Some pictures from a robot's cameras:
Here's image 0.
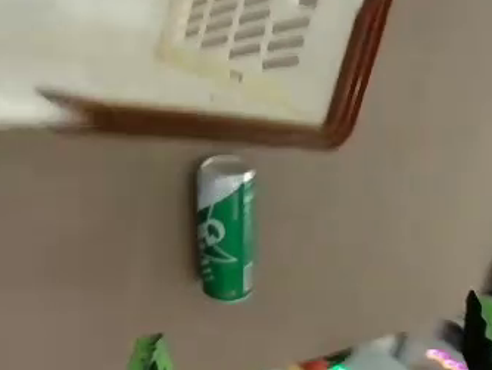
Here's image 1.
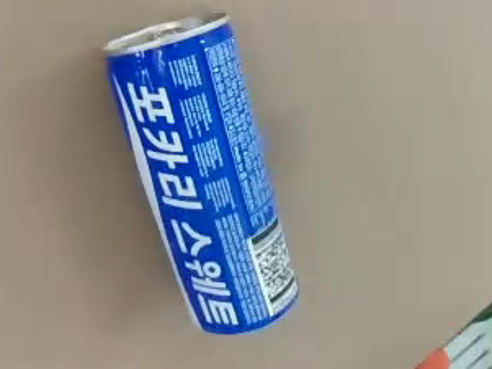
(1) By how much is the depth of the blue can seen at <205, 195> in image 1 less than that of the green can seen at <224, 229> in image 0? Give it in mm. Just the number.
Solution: 243
